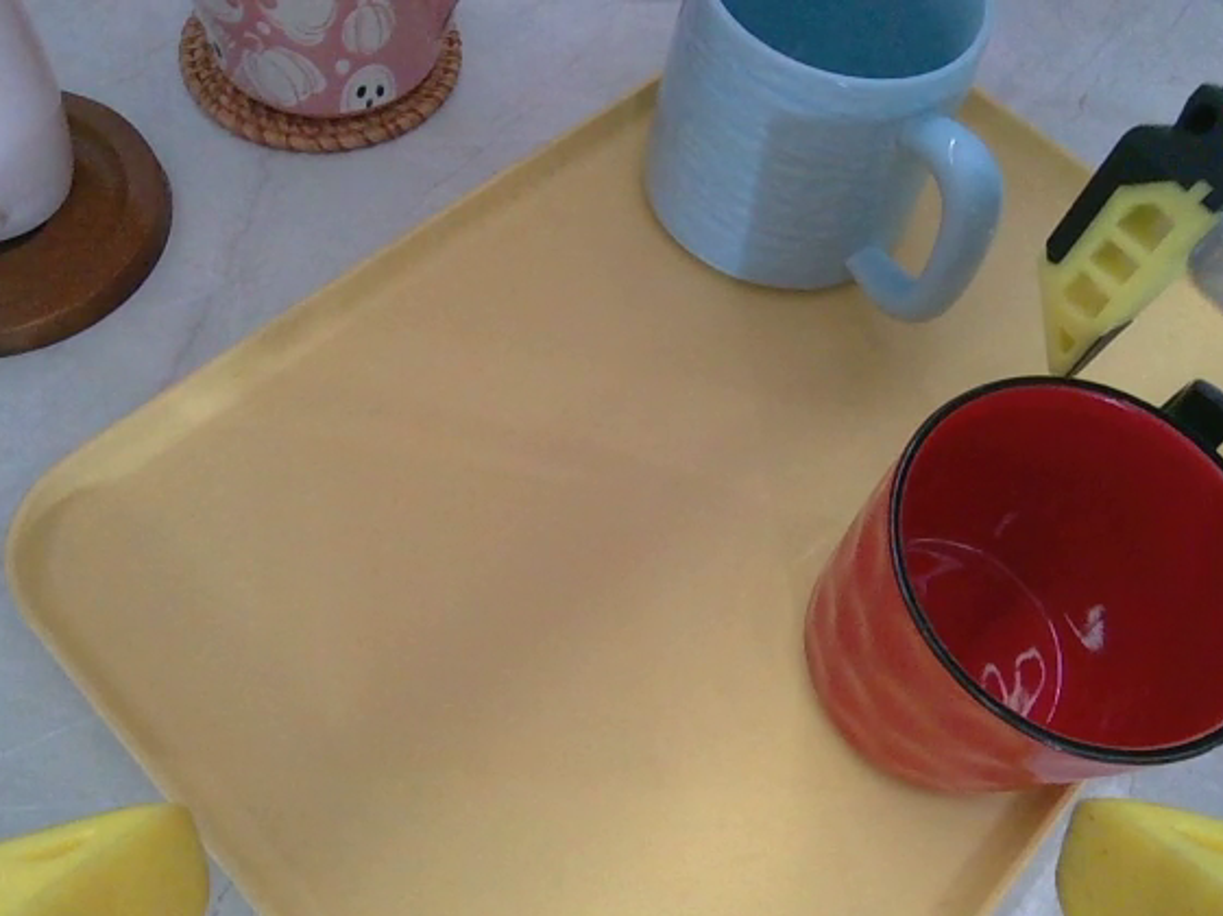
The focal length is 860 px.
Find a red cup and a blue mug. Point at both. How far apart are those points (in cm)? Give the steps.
Red cup: pixel (1051, 600), depth ≈ 25.7 cm
Blue mug: pixel (803, 129), depth ≈ 24.7 cm
Difference across the image ≈ 15.8 cm
Depth difference = 25.7 - 24.7 = 1.0 cm
Straight-line distance = sqrt(difference across the image^2 + depth difference^2) = sqrt(15.8^2 + 1.0^2) = 15.8 cm
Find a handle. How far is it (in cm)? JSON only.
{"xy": [964, 169], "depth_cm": 23.8}
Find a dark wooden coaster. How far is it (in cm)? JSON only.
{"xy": [14, 295], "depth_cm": 27.2}
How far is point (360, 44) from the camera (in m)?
0.29
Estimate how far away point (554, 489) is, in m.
0.27
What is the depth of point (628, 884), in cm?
22.6
